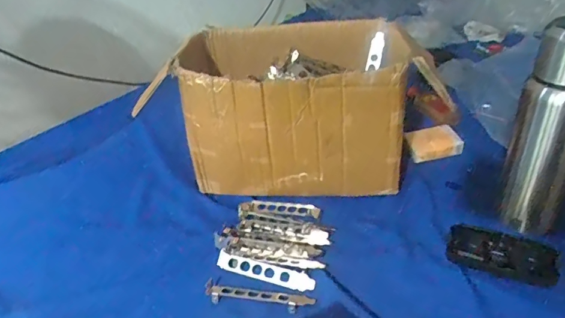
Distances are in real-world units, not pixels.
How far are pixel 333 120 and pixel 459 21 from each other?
0.802 metres

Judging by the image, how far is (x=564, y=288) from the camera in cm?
44.9

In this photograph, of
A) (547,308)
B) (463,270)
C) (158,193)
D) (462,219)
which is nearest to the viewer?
(547,308)

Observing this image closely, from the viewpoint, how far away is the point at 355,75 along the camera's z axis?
49.5cm

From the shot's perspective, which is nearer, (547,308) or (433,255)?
(547,308)

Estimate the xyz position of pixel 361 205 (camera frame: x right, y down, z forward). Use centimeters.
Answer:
(11.0, 6.4, 59.9)

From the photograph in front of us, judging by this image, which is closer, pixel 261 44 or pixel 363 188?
pixel 363 188

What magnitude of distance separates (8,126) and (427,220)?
98.4 centimetres

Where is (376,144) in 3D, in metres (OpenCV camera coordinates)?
(0.121, -0.019, 0.559)

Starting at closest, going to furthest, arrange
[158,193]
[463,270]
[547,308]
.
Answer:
[547,308] → [463,270] → [158,193]

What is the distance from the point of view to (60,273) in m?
0.538

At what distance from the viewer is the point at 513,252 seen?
0.483 meters

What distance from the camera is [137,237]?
1.913ft

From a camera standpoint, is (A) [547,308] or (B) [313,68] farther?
(B) [313,68]

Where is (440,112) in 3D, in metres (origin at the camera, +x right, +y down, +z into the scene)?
(0.286, -0.084, 0.786)

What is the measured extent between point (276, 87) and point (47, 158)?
0.525m

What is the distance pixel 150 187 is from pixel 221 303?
0.245m

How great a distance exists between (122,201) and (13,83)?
0.576 meters

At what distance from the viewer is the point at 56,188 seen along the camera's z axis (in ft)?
2.353

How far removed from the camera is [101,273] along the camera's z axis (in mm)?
534

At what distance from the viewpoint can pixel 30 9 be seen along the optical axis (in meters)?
1.019

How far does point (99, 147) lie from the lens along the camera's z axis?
79.6cm

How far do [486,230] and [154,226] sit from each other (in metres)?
0.431
